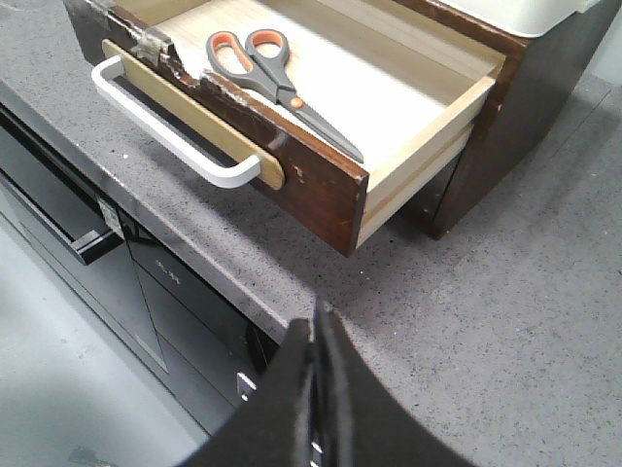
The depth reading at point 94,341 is 130.8 cm.
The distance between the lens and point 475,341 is 40.7 cm.
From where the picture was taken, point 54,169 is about 67.9 cm away.
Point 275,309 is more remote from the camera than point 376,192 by 12.8 cm.
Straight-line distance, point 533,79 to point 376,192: 18.6 cm.
